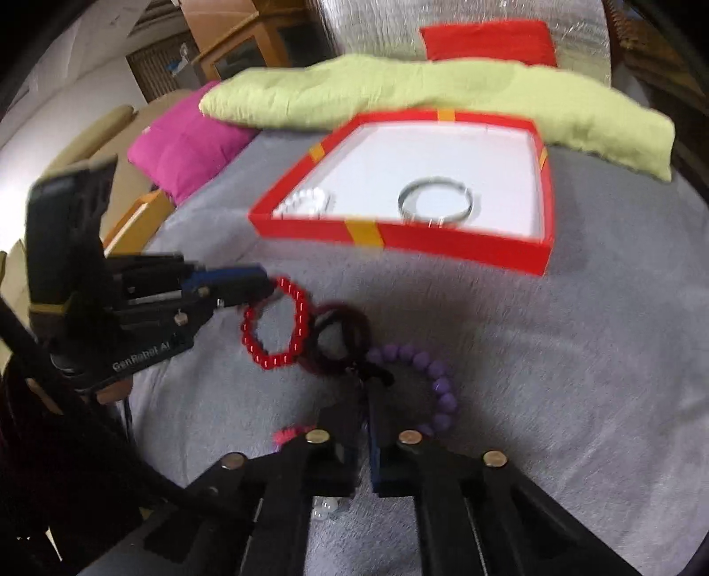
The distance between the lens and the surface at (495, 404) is 11.7 centimeters.
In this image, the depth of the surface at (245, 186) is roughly 36.5 centimeters.
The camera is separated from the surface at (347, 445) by 8.3 centimeters.
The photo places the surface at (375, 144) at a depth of 31.4 centimeters.
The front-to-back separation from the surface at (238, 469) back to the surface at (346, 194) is 19.2 centimeters.
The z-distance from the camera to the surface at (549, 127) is 22.8 centimeters.
